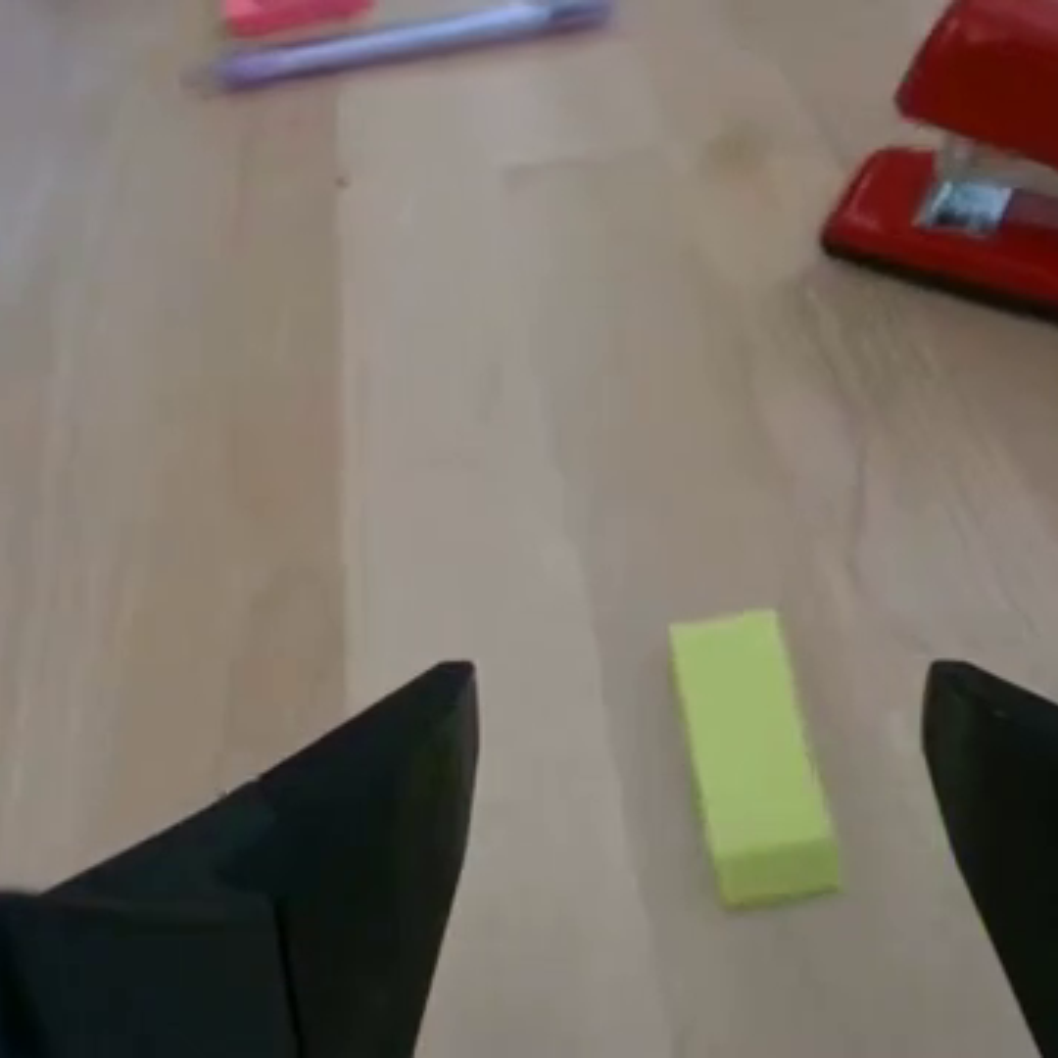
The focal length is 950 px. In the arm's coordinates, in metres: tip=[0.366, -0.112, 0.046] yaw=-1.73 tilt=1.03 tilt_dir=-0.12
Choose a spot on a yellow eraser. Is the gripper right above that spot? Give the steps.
Yellow eraser: pixel (750, 753)
Going straight down, the gripper lands at: (694, 864)
Error right in the picture ~ 0.011 m
Error up in the picture ~ 0.016 m
Picture right, in the arm's axes = (cos(yaw), sin(yaw)) = (cos(-1.73), sin(-1.73)) = (-0.159, -0.987)
Picture up, in the arm's axes = (-sin(yaw), cos(yaw)) = (0.987, -0.159)
Move = error right * picture right + error up * picture up = 0.011 * (-0.159, -0.987) + 0.016 * (0.987, -0.159) = (0.014, -0.013) m
New position = tip + move = (0.366, -0.112) + (0.014, -0.013) = (0.380, -0.125) m
Length of the move = sqrt(0.014**2 + (-0.013)**2) = 0.019 m
Lined up (within 0.02 m)? 0.019 < 0.02, so yes
